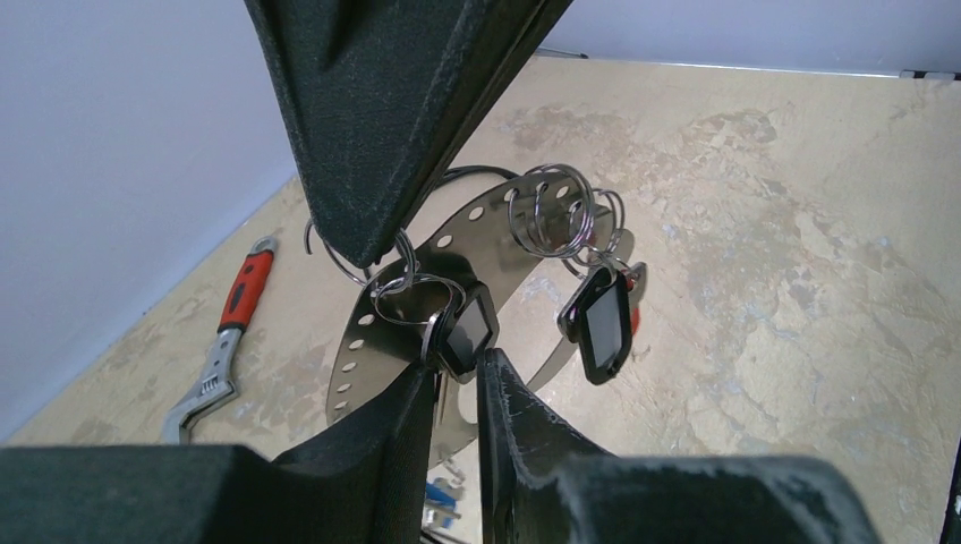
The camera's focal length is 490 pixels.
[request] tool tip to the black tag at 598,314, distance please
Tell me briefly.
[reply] 0.050 metres, roughly.
